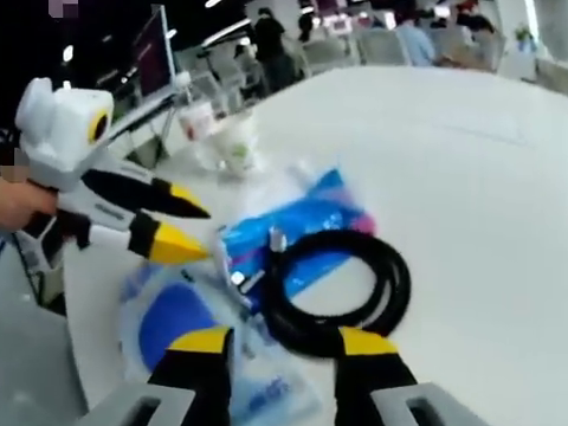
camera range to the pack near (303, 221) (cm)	21.9
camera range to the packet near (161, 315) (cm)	19.2
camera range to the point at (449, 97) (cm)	42.6
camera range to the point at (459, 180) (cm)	22.9
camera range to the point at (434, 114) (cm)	37.1
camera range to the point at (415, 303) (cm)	15.0
